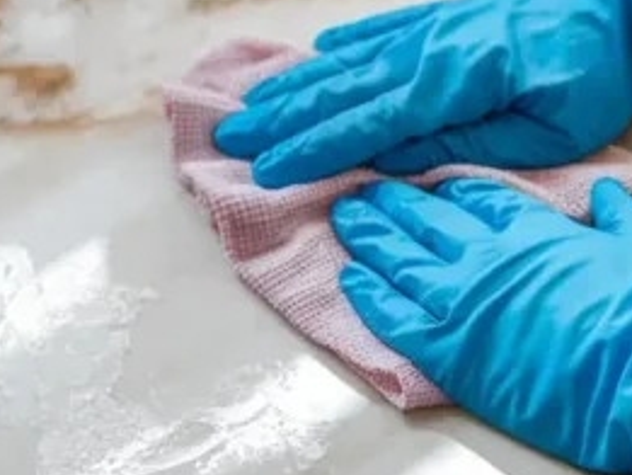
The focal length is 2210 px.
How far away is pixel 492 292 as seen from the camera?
93 cm

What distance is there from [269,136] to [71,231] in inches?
4.0

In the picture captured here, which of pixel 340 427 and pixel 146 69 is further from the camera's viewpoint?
pixel 146 69

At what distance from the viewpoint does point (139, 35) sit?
3.63ft

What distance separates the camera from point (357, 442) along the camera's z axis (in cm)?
90

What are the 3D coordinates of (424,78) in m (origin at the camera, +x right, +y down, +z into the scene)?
(0.05, -0.07, 1.01)

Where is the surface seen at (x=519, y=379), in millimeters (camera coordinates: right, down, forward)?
(83, 58, 898)

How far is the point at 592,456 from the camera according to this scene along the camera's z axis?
0.88 meters

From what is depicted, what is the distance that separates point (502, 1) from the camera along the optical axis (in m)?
1.07

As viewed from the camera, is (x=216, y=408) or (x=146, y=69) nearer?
(x=216, y=408)

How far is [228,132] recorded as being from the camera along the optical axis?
40.4 inches

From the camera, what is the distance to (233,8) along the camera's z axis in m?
1.12

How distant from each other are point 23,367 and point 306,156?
16 cm

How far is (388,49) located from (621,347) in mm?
226

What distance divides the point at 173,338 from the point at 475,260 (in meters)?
0.13

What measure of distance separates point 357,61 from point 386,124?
2.3 inches

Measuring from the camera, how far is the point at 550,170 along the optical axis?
102cm

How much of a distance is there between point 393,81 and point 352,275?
4.5 inches

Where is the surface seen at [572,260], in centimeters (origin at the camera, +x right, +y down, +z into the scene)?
(11, 1, 94)

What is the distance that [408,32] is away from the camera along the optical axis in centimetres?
106
